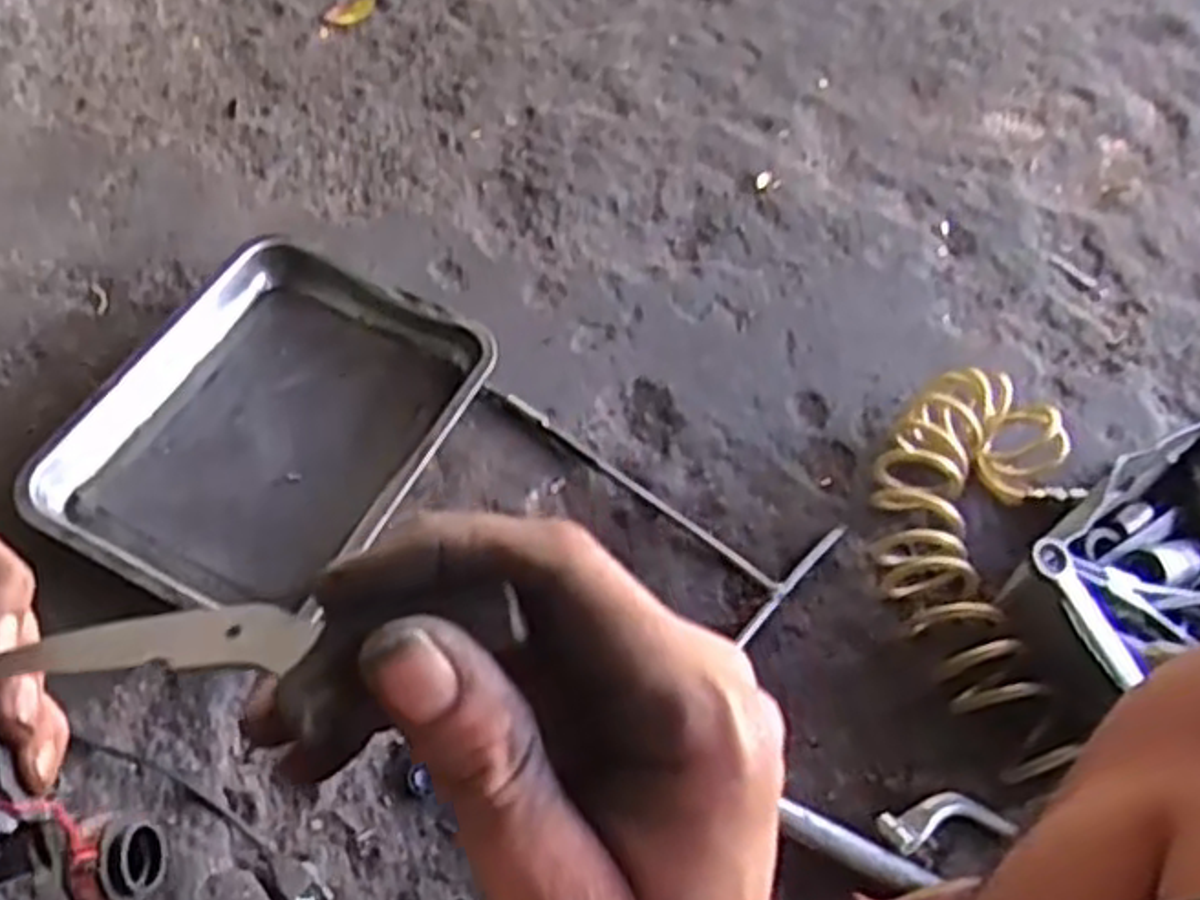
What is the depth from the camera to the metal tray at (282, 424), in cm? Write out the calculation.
Edge pixels: (123, 580), (411, 295)
True size across the line of sight ~ 34.2 cm
Size in the image = sqrt((411 - 123)**2 + (580 - 295)**2) = 405 px
Focal length ~ 1080 px
Depth = focal length * true size / size in the image = 1080 * 34.2 / 405 = 91.2 cm
